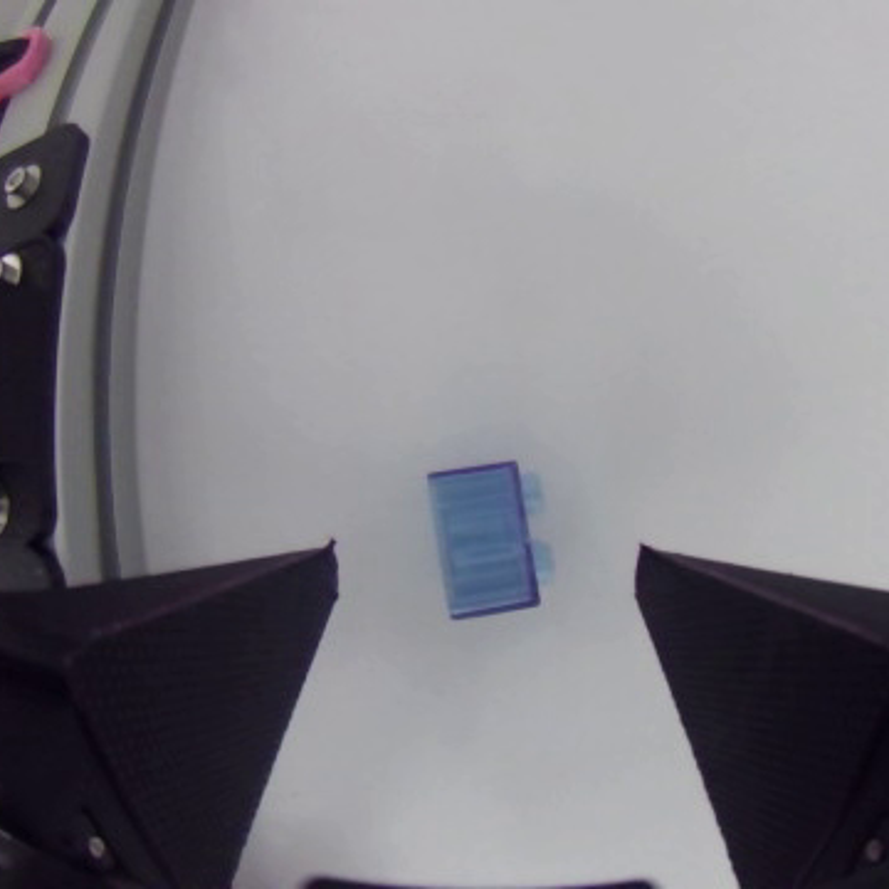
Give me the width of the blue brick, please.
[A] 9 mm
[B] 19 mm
[B] 19 mm
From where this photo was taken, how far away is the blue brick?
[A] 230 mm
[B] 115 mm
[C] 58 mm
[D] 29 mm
[B] 115 mm
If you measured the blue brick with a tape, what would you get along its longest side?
31 mm
